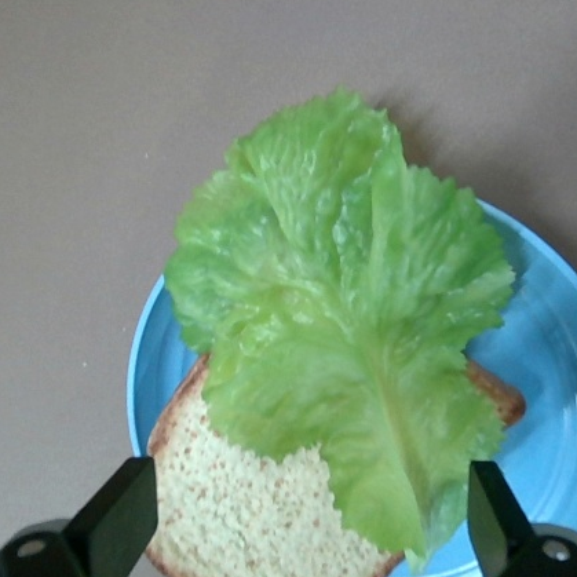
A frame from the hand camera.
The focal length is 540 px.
### Quick one: tapping the lettuce at (336, 273) to move it nearer the bread at (249, 534). left or right side, as seen in the image?
right

### Cropping away the lower part of the picture bit by bit, which of the bread at (249, 534) or the lettuce at (336, 273) is the last to remain?
the lettuce

### If the lettuce at (336, 273) were nudged slightly to the right from the camera's view, would the lettuce at (336, 273) and the bread at (249, 534) end up further apart or closer together?
further apart

### The plate at (568, 459) sits toward which compass direction, west or east, if this photo was taken with the camera level and looking south?
west

